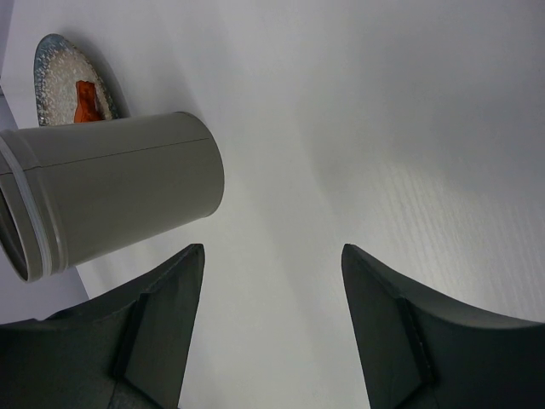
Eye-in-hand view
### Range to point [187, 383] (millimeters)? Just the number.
493

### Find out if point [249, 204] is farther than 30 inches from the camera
no

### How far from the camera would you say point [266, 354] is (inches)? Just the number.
13.2

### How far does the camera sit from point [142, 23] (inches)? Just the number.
12.3

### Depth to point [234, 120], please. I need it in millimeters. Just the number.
269

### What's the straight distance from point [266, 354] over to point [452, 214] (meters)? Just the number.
0.236

